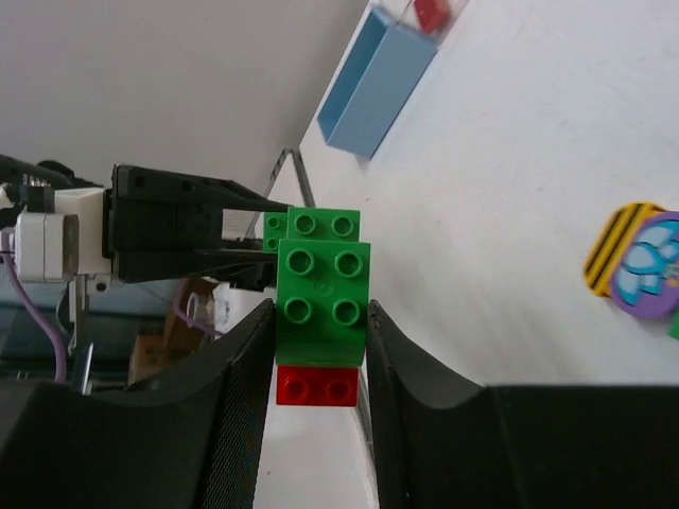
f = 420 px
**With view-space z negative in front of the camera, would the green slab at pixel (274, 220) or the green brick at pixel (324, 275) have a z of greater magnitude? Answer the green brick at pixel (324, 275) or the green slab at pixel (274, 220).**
the green slab

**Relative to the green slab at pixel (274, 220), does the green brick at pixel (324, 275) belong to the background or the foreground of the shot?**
the foreground

